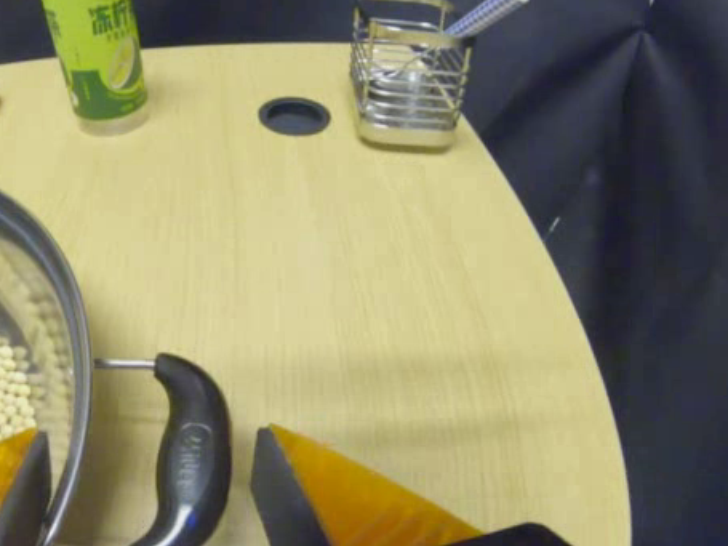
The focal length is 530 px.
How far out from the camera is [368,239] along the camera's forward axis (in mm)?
302

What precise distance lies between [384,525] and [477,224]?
24.9 centimetres

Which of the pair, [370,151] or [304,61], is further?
[304,61]

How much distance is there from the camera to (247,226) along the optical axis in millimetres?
295

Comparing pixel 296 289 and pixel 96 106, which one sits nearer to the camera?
pixel 296 289

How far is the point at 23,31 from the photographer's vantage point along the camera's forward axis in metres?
0.448

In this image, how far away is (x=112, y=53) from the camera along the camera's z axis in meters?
0.289

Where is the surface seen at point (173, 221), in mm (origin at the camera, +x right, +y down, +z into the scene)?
(-112, -35, 288)

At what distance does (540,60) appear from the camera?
64.1 centimetres

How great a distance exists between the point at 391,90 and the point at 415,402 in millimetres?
231

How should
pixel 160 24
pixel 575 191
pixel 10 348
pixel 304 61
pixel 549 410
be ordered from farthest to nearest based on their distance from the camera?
1. pixel 575 191
2. pixel 160 24
3. pixel 304 61
4. pixel 549 410
5. pixel 10 348

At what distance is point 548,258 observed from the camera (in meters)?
0.315

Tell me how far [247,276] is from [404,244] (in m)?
0.096

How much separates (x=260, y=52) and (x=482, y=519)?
18.42 inches

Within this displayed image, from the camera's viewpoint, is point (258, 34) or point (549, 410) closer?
point (549, 410)

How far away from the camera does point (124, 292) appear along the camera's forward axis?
0.248 meters

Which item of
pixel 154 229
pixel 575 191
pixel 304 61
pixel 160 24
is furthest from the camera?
pixel 575 191

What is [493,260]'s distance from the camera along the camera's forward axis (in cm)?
30.6

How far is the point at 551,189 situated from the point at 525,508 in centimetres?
73.1

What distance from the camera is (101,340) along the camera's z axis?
0.747 feet

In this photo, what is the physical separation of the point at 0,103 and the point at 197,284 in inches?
12.04

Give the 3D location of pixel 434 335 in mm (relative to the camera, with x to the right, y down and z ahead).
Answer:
(38, 36, 265)

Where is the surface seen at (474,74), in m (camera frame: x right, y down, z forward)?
(0.170, -0.285, 0.638)
